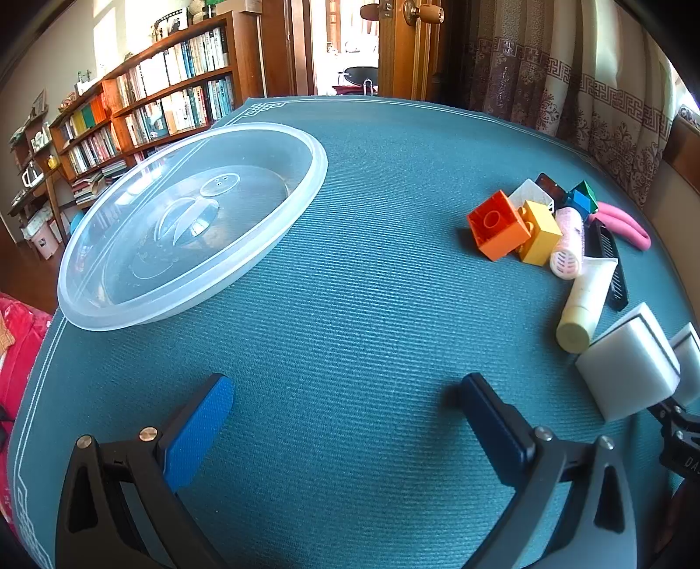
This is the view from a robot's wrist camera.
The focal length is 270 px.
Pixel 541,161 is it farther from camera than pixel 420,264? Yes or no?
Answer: Yes.
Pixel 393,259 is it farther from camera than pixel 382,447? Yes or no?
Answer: Yes.
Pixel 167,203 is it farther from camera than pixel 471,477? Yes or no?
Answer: Yes.
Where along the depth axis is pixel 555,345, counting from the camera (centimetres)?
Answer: 11 cm.
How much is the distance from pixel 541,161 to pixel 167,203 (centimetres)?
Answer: 45 cm.
